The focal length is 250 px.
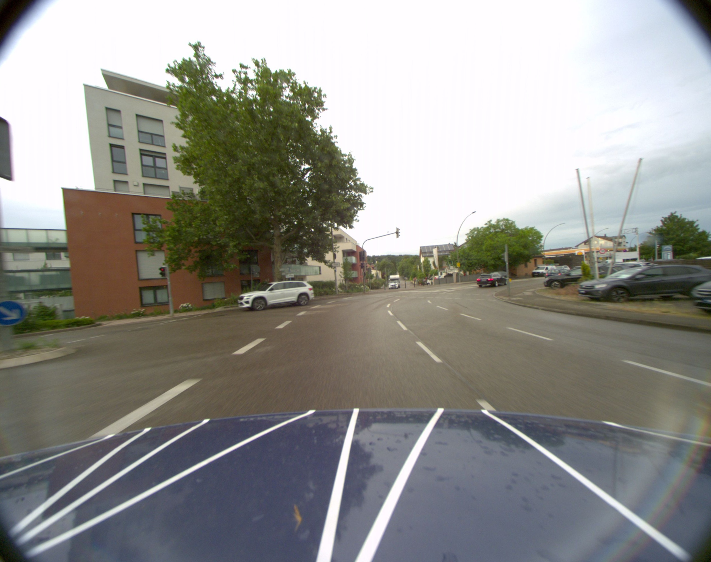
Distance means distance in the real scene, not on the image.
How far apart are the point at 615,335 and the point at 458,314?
16.4 ft

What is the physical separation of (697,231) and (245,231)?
223 feet

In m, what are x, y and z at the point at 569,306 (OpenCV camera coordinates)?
(9.46, 1.01, 11.11)

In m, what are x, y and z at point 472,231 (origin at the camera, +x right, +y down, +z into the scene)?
(20.81, -9.41, 45.09)

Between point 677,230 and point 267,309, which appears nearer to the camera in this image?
point 267,309

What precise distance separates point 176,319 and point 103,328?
3.01 metres

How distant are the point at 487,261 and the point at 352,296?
2952cm

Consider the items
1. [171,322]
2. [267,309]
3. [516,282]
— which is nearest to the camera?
[171,322]

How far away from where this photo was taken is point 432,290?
26418mm

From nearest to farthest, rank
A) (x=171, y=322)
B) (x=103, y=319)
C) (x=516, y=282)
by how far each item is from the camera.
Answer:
(x=171, y=322)
(x=103, y=319)
(x=516, y=282)

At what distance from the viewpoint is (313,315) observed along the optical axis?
1218 cm

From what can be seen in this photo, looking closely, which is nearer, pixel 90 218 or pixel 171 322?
pixel 171 322

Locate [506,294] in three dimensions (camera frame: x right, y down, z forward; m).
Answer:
(11.24, 0.78, 18.79)

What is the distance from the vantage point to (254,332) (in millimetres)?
8587

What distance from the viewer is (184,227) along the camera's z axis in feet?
54.9

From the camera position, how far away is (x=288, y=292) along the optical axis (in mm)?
15545

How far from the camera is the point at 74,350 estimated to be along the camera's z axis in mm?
7283

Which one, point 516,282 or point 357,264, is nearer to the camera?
point 516,282

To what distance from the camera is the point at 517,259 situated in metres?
42.2

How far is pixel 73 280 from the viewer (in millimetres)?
17351

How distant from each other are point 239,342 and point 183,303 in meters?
17.5

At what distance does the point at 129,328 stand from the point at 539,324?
55.5 feet

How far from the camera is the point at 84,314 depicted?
1766 cm
